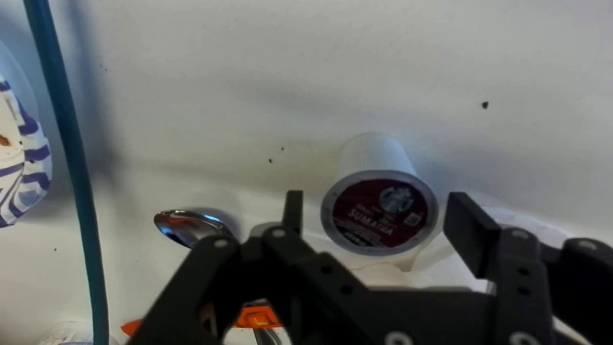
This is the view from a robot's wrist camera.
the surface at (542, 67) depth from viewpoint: 154mm
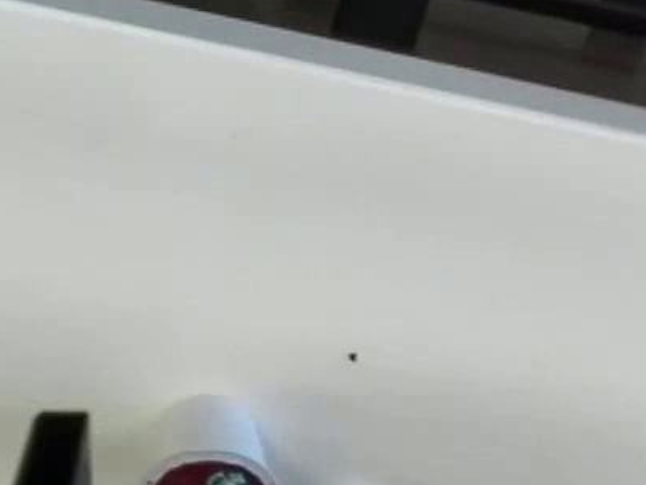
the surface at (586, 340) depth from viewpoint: 418mm
